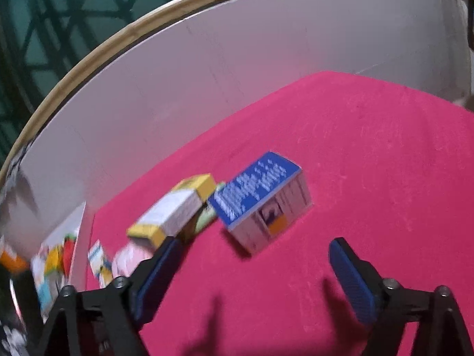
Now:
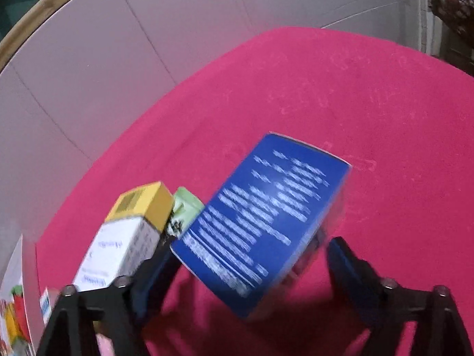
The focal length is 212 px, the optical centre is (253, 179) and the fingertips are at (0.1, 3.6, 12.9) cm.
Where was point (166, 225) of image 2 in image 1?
[207, 200]
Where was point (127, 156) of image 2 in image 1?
[189, 158]
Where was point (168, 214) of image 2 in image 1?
[210, 193]
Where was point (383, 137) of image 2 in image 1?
[358, 161]
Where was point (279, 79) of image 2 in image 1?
[305, 117]
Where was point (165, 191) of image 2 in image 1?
[211, 180]
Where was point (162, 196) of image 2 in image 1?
[208, 183]
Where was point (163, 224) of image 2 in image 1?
[206, 198]
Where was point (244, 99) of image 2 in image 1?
[277, 129]
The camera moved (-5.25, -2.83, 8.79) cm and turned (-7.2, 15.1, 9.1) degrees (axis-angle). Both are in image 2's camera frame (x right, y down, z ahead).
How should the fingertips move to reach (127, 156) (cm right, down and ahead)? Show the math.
Same point in image 1: (189, 158)
Lens distortion: too large to triangulate
Estimated depth ≈ 23.7 cm
Right of the camera ≈ -16.4 cm
Down from the camera ≈ -2.9 cm
From the fingertips = (right, down, depth) − fingertips = (-16.4, -2.9, 23.7) − (0.1, 3.6, 12.9) = (-16.5, -6.5, 10.8) cm
Is that point where the fingertips would close? no
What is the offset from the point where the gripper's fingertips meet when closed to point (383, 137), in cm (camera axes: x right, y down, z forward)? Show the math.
Same point in image 1: (358, 161)
Lens distortion: too large to triangulate
Estimated depth ≈ 14.2 cm
Right of the camera ≈ 10.2 cm
Down from the camera ≈ -3.3 cm
From the fingertips = (right, down, depth) − fingertips = (10.2, -3.3, 14.2) − (0.1, 3.6, 12.9) = (10.1, -6.9, 1.3) cm
Is that point where the fingertips would close? no
